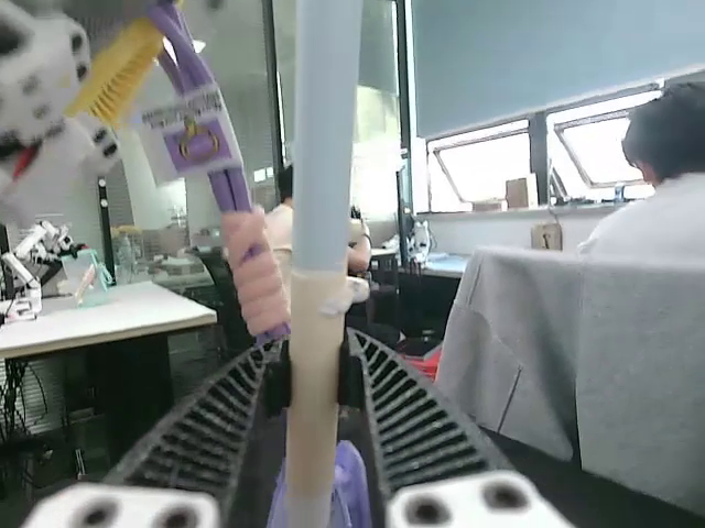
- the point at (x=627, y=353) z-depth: 52.9 cm
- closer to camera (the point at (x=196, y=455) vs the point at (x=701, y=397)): The point at (x=196, y=455)
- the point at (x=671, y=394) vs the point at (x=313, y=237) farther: The point at (x=671, y=394)
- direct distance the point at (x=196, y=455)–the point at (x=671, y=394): 55.1 cm
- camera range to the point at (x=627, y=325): 53.0 cm
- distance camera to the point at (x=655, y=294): 51.4 cm
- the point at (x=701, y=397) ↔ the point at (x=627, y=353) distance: 7.5 cm
